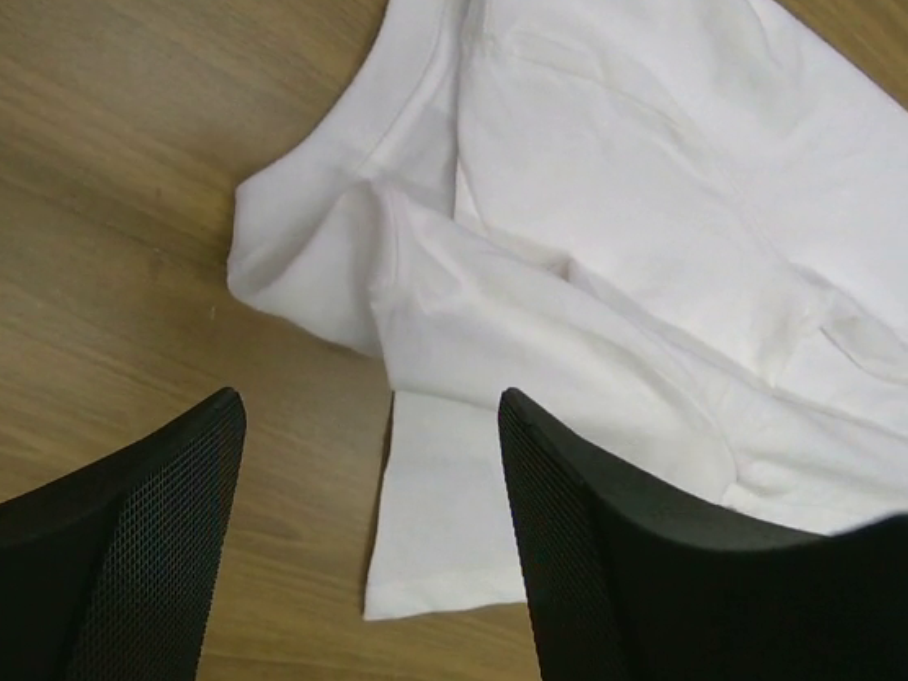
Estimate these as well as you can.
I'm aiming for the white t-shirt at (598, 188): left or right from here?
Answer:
Right, I think.
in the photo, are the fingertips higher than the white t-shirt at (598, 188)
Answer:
No.
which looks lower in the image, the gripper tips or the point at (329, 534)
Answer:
In the image, the point at (329, 534) appears lower than the gripper tips.
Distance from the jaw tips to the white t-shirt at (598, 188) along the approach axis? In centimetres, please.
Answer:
13.6 cm ahead.
